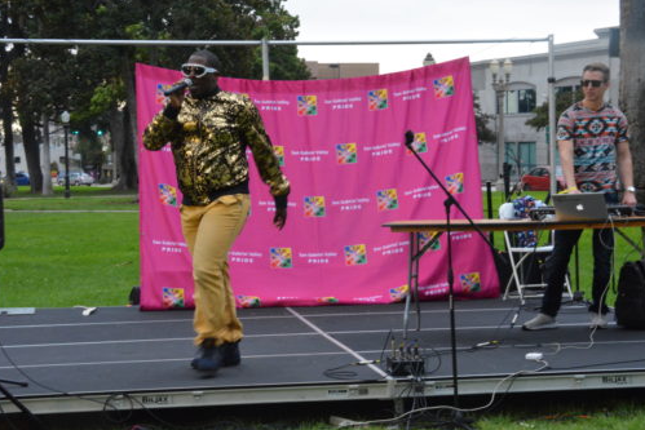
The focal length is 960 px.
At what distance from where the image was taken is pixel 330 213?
9.72 meters

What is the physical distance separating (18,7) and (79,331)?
89.9 ft

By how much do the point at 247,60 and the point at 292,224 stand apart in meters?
26.6

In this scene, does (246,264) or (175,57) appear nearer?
(246,264)

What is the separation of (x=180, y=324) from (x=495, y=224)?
10.3 feet

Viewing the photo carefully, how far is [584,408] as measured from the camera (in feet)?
19.8

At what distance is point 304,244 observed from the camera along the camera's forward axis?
31.8ft

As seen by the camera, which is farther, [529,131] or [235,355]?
[529,131]

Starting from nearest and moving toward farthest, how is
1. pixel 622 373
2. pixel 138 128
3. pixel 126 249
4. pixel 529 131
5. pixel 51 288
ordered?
pixel 622 373
pixel 138 128
pixel 51 288
pixel 126 249
pixel 529 131

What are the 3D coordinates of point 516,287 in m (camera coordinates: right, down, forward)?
(2.04, 0.76, 10.10)

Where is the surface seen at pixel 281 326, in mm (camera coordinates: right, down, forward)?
(-356, 957, 8292)

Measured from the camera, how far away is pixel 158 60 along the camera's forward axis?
1308 inches

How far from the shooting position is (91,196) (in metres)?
46.5

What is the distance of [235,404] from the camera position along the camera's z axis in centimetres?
567

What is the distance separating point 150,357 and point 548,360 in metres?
2.74

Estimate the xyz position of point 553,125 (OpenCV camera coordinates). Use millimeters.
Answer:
(2277, -878, 9468)

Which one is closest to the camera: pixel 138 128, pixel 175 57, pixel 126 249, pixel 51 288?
pixel 138 128

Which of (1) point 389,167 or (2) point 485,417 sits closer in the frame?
(2) point 485,417

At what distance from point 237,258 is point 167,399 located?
4166 millimetres

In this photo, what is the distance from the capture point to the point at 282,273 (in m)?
9.68

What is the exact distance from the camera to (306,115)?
9.77 metres

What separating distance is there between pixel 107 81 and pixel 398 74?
30712 millimetres

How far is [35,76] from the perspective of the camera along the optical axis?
3765cm
